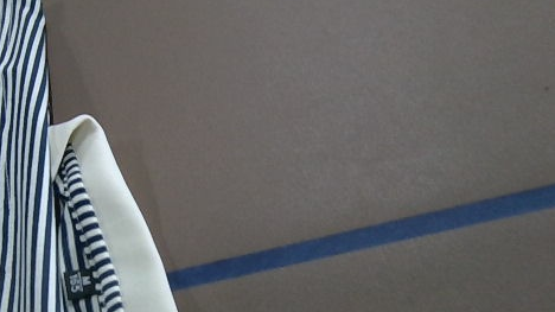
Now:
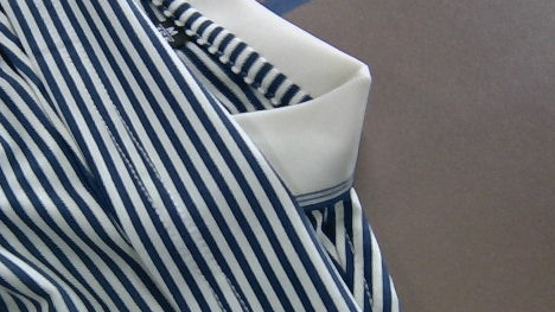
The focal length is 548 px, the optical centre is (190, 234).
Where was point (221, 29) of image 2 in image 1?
[117, 294]
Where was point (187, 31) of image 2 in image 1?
[97, 285]
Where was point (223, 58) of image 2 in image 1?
out of view
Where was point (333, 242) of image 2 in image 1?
out of view
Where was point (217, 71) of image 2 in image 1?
out of view
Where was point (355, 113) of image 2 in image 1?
out of view
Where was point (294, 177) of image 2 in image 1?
out of view
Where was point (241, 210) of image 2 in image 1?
out of view
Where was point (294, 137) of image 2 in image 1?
out of view
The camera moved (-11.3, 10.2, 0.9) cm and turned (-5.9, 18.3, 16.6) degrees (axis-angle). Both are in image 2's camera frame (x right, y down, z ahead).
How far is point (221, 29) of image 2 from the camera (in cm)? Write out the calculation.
Same point in image 1: (117, 294)
Lens distortion: small
Corrected for the turn = (117, 294) rotated by (5.9, -18.3, -16.6) degrees = (-57, 287)
Shift in x = -57 - 221 = -278 px
Pixels from centre = -57 - 190 = -247 px
Depth = (focal length * move right - pixels from centre * move ahead) / shift = (548 * (-11.3) - (-247) * 0.9) / (-278) = (-6192.4 - (-222.3)) / (-278) = -5970.1 / (-278) = 21.5 cm
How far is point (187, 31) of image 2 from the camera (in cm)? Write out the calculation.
Same point in image 1: (97, 285)
Lens distortion: small
Corrected for the turn = (97, 285) rotated by (5.9, -18.3, -16.6) degrees = (-84, 285)
Shift in x = -84 - 187 = -271 px
Pixels from centre = -84 - 190 = -274 px
Depth = (focal length * move right - pixels from centre * move ahead) / shift = (548 * (-11.3) - (-274) * 0.9) / (-271) = (-6192.4 - (-246.6)) / (-271) = -5945.8 / (-271) = 21.9 cm
